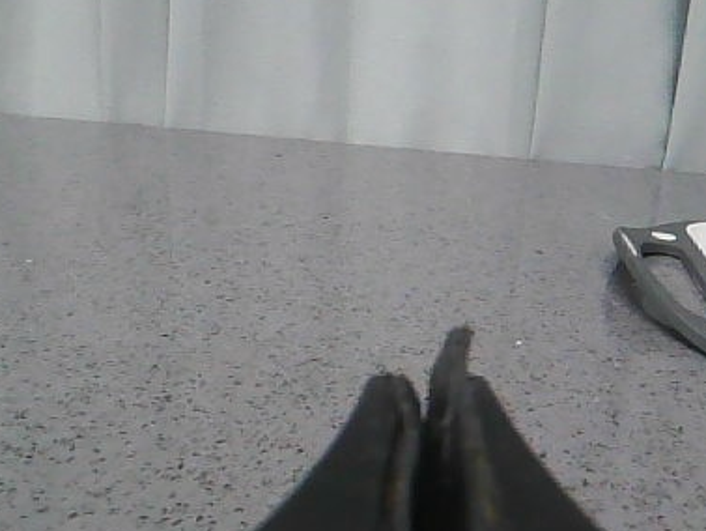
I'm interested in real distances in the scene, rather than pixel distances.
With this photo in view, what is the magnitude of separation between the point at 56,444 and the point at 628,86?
56.9 cm

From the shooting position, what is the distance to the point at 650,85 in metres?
0.739

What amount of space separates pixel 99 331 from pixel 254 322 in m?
0.066

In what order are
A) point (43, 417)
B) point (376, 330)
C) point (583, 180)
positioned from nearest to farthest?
point (43, 417), point (376, 330), point (583, 180)

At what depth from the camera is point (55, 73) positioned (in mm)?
790

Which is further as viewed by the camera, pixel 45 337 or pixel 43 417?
pixel 45 337

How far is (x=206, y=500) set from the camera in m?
0.296

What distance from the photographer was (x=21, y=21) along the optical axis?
2.544 feet

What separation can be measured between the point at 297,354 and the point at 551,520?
31.7cm

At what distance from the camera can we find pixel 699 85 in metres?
0.732

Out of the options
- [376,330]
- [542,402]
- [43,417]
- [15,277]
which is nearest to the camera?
[43,417]

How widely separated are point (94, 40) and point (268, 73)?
0.144 m

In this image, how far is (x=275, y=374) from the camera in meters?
0.378

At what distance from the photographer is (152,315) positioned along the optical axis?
42.9cm

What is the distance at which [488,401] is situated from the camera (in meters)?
0.111

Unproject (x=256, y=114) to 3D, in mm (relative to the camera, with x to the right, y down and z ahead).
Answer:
(-81, -128, 787)

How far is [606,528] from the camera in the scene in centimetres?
29.9

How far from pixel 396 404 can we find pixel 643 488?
22.5 cm

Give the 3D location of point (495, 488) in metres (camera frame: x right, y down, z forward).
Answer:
(0.014, 0.022, 0.088)

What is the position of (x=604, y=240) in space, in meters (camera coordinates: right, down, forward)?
(0.159, -0.016, 0.569)

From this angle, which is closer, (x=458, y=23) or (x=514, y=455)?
(x=514, y=455)

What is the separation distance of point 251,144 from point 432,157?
15.1 centimetres

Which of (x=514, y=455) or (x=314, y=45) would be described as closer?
(x=514, y=455)
